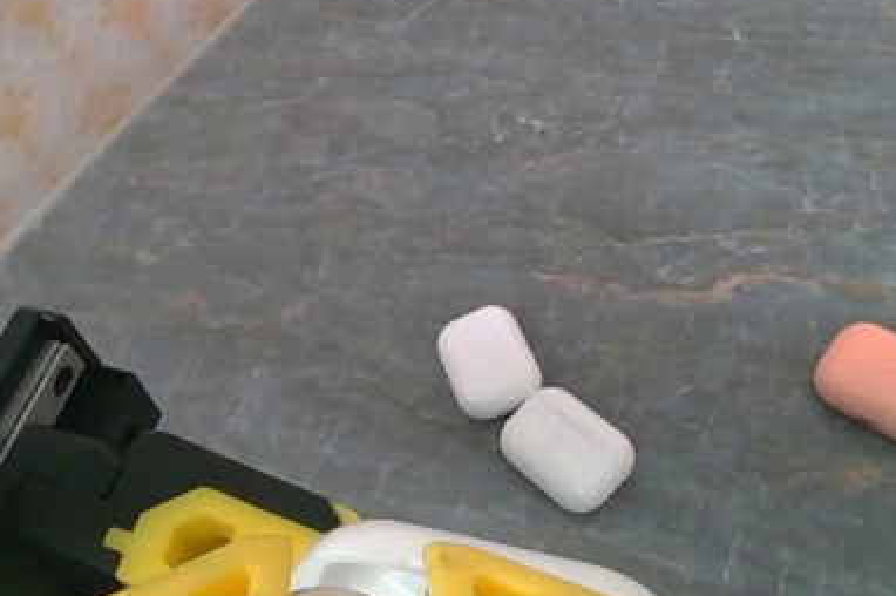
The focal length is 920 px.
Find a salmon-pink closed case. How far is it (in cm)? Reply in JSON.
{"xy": [894, 383], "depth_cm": 39.7}
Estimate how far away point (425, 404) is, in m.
0.485
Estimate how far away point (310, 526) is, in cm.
16.0
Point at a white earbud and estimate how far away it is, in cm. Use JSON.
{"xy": [564, 449], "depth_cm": 42.6}
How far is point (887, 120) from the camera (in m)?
0.505
